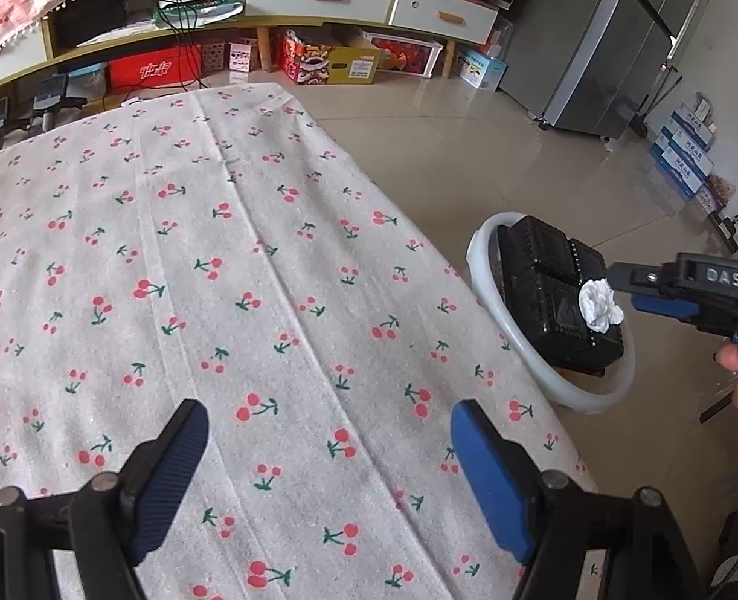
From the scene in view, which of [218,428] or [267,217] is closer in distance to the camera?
[218,428]

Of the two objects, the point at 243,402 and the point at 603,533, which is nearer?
the point at 603,533

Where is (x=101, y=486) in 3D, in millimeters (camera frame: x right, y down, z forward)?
(-58, 41, 58)

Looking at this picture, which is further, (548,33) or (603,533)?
(548,33)

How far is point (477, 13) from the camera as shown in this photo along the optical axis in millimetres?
1040

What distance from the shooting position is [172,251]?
0.607 feet

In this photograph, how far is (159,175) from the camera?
21.0 cm

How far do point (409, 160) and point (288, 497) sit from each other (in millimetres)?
857

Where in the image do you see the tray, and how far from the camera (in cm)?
(543, 273), 24.8 cm

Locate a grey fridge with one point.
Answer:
[621,31]

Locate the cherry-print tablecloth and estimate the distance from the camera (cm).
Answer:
(162, 290), 17.1 cm

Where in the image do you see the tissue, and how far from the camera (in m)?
(600,304), 0.225 m

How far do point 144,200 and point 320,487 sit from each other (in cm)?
19.7

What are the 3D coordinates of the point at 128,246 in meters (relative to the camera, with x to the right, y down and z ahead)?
(-0.135, -0.032, 0.178)

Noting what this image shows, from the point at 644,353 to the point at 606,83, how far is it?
1.185 meters

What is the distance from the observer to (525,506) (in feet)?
0.218

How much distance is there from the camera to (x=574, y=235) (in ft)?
3.003

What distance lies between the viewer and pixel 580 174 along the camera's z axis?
1.195 metres

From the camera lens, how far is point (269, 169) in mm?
240

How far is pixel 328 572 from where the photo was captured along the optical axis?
122 mm

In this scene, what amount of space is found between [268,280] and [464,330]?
0.116 m
